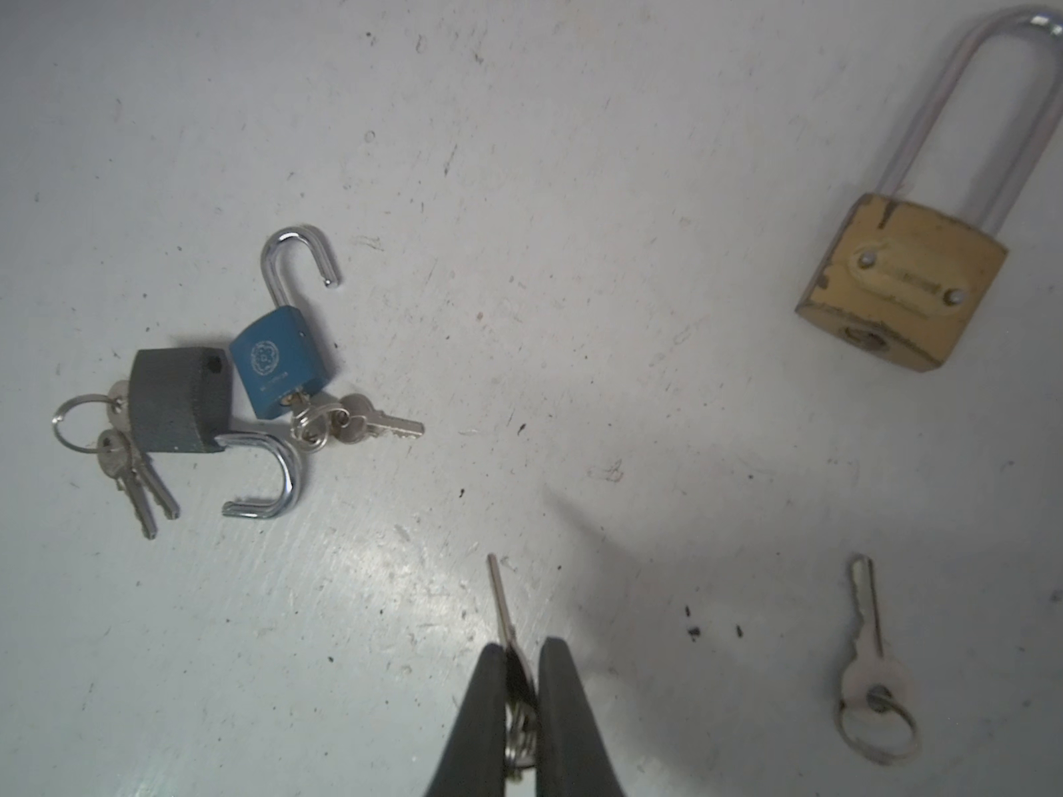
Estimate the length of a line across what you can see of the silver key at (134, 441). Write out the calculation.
True span ≈ 5.0 cm
Edge pixels: (112, 386), (166, 517)
Span in pixels = √((166 - 112)² + (517 - 386)²) = 142 px
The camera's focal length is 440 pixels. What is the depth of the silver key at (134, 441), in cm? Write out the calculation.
Distance = focal length × true span / span in pixels = 440 × 5.0 / 142 = 15.5 cm
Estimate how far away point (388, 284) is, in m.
0.136
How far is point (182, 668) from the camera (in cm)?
15.0
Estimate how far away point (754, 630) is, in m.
0.106
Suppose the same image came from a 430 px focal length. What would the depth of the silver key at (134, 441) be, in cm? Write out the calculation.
Distance = focal length × true span / span in pixels = 430 × 5.0 / 142 = 15.1 cm
